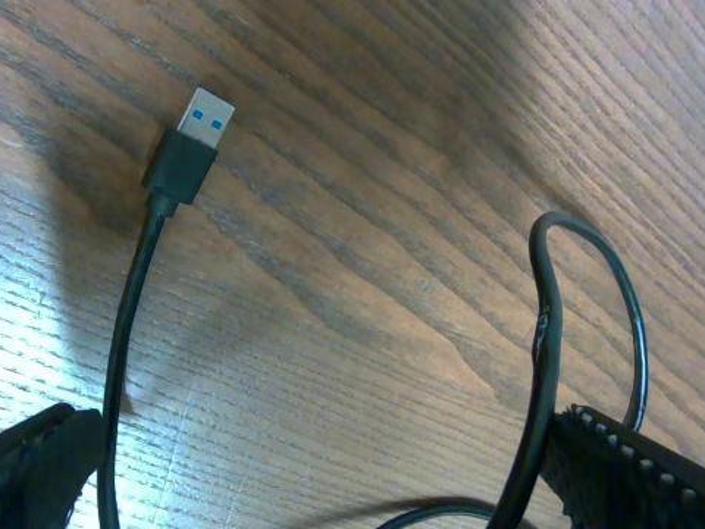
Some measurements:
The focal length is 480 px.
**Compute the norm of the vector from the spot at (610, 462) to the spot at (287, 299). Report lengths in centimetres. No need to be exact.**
approximately 10 centimetres

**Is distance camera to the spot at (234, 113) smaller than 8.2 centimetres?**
no

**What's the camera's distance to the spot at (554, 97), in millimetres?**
approximately 179 millimetres

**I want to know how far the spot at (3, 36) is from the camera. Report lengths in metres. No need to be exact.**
approximately 0.11 metres

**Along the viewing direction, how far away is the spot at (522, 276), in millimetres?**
approximately 189 millimetres

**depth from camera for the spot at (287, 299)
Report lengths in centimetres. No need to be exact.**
approximately 15 centimetres

